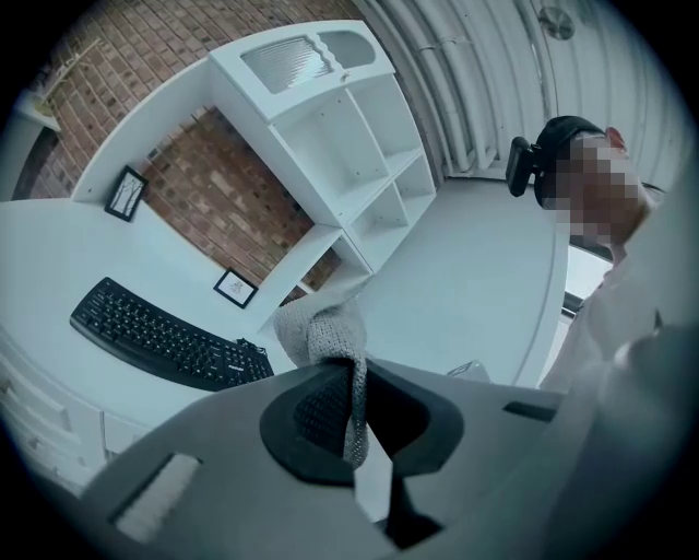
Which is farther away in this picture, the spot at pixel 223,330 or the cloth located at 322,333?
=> the spot at pixel 223,330
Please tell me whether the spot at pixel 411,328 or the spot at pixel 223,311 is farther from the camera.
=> the spot at pixel 411,328
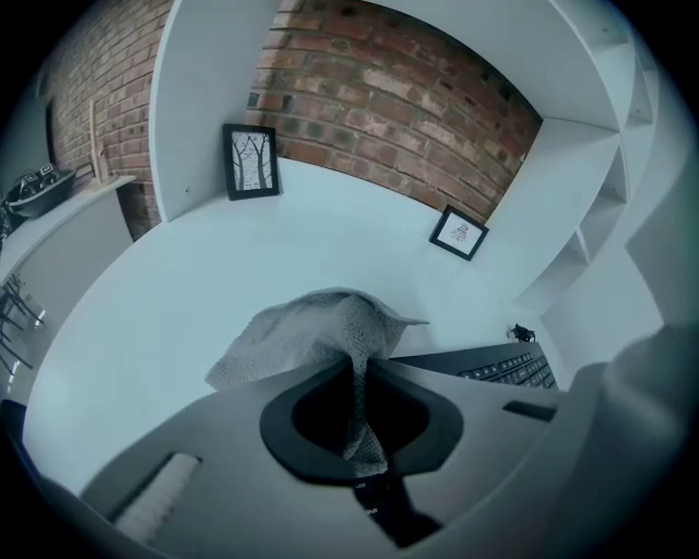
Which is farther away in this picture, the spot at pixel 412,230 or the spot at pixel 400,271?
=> the spot at pixel 412,230
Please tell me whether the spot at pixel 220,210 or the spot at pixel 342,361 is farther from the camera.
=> the spot at pixel 220,210
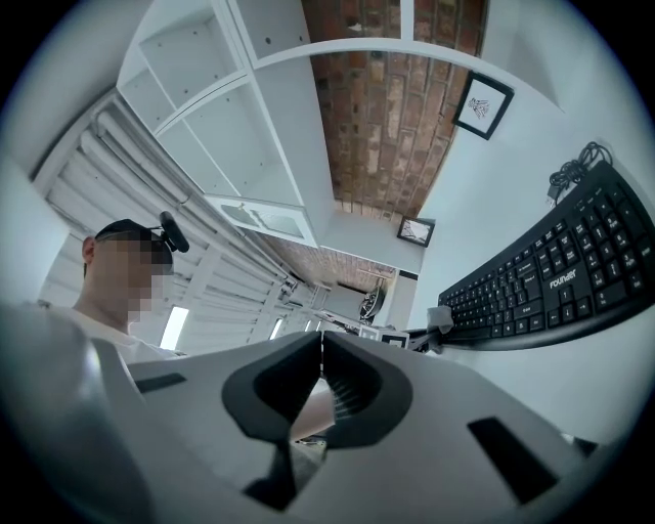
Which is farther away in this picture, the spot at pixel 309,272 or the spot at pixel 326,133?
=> the spot at pixel 309,272
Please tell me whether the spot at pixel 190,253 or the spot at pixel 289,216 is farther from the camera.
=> the spot at pixel 190,253
